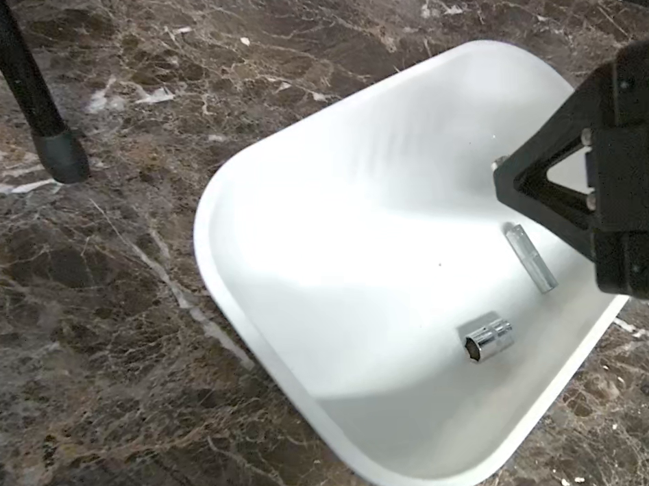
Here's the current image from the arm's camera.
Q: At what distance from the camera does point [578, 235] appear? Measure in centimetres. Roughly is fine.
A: Approximately 15 cm.
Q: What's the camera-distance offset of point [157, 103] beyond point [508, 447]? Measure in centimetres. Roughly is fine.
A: 14 cm.
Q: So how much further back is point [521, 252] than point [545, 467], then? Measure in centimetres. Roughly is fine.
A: 6 cm.
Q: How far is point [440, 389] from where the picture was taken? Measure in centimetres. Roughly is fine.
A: 24 cm, roughly.
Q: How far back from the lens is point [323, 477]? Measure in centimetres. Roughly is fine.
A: It's roughly 22 cm from the lens.
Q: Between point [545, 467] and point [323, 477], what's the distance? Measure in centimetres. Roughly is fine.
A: Somewhere around 12 cm.
